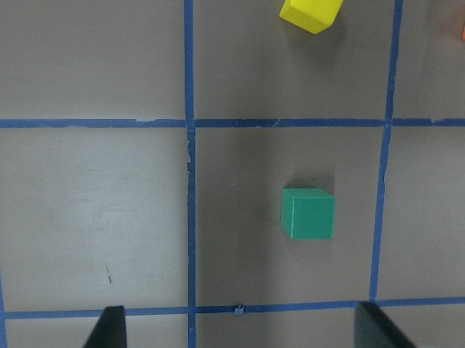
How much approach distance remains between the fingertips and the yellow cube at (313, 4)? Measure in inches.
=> 9.7 inches.
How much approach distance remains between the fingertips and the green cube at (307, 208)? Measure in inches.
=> 10.2 inches.
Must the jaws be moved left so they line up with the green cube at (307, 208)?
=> Nope.
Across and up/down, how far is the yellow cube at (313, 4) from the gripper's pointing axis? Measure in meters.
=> Right 0.092 meters; up 0.207 meters.
